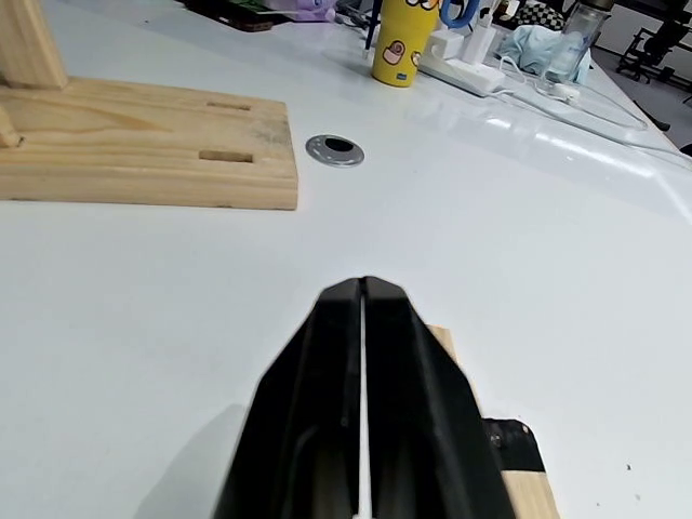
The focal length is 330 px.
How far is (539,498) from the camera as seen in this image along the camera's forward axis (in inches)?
5.48

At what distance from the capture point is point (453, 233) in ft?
0.894

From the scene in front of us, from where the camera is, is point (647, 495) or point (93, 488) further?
point (647, 495)

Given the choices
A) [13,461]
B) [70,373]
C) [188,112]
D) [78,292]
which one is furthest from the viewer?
[188,112]

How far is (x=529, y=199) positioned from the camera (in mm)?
342

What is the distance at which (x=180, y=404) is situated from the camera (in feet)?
0.466

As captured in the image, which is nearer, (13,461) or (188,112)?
(13,461)

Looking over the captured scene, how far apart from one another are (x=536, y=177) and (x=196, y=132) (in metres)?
0.359

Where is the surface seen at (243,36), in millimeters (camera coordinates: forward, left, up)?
(523, 173, 381)

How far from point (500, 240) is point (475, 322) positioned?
0.337ft

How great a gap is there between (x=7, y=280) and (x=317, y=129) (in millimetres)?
282

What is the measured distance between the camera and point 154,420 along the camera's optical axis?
0.136 meters

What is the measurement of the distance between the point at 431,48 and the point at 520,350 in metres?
0.557

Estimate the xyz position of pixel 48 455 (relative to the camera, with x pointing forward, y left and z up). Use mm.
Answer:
(121, 114, -67)

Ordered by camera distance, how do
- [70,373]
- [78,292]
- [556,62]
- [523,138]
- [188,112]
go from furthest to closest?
[556,62], [523,138], [188,112], [78,292], [70,373]

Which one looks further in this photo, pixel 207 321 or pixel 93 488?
pixel 207 321

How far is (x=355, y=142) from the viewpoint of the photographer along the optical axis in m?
0.349

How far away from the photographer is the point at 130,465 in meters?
0.125

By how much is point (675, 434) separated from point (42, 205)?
397mm

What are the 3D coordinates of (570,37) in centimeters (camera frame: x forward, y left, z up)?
(65.1, -43.6, 47.7)

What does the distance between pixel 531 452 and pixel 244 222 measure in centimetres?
21.2

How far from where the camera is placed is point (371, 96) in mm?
454

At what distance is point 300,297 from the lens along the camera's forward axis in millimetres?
194
